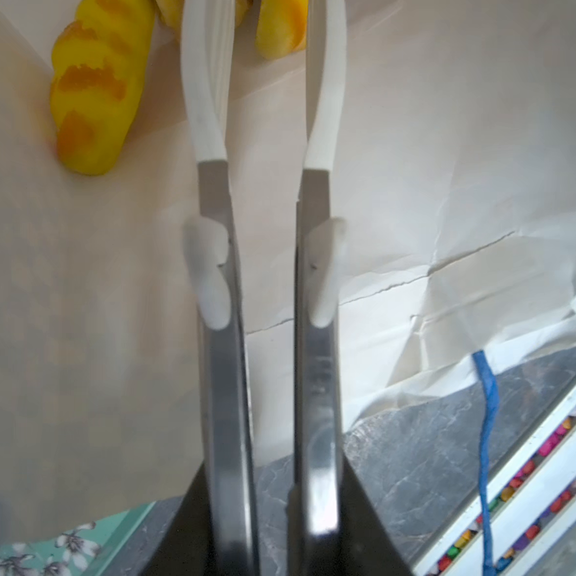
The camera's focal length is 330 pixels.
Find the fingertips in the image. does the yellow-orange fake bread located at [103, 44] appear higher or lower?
In the image, the yellow-orange fake bread located at [103, 44] appears higher than the fingertips.
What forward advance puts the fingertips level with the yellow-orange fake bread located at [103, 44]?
0.178 meters ahead.
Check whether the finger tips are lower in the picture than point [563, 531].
No.
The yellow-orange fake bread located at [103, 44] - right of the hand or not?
no
